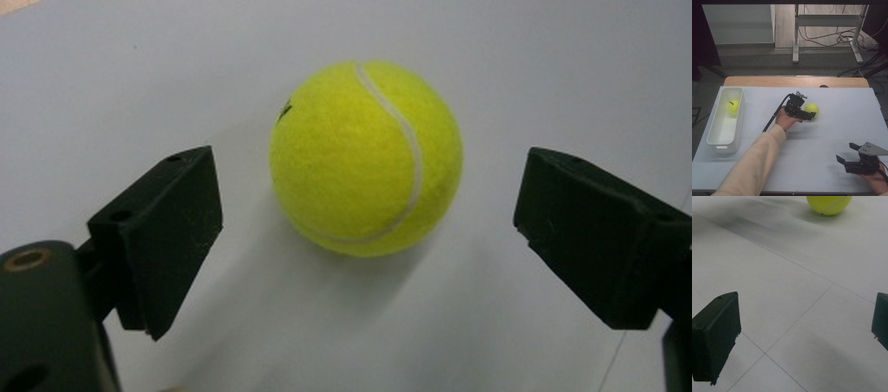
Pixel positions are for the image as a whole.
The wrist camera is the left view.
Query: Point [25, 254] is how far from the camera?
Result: About 6.3 centimeters.
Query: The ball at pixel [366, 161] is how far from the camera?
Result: About 9.4 centimeters.
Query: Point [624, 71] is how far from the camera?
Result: About 22.6 centimeters.
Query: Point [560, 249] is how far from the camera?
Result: About 8.2 centimeters.
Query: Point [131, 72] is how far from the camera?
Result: About 16.5 centimeters.
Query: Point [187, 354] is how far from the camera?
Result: About 12.0 centimeters.
